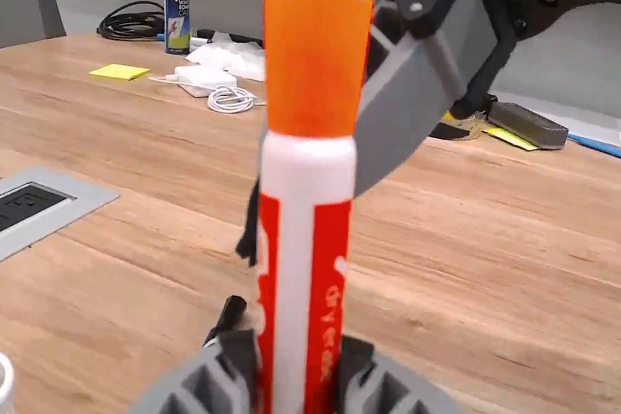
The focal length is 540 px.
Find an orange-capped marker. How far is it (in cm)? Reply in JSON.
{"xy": [316, 20], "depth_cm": 8.5}
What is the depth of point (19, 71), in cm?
87.7
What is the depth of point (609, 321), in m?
0.41
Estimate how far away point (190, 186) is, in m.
0.55
